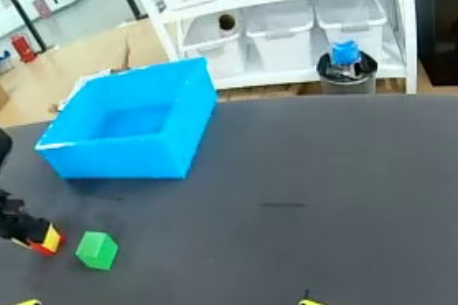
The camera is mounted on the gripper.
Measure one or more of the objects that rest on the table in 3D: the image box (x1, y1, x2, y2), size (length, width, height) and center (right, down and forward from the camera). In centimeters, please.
- green cube: [76, 231, 119, 270], [3.3, 2.9, 2.7], [-13.8, 10.7, 34.4] cm

